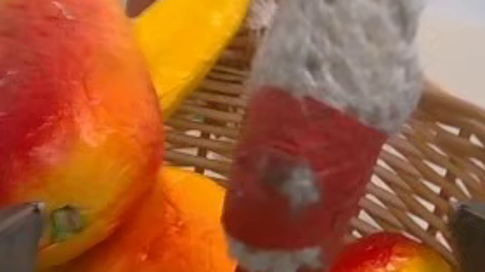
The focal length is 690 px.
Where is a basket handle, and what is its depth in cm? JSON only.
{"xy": [335, 82], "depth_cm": 6.9}
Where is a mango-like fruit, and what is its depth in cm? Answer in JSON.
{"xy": [66, 137], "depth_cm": 15.1}
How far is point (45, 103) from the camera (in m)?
0.157
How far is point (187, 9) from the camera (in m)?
0.236
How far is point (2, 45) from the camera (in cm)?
17.4
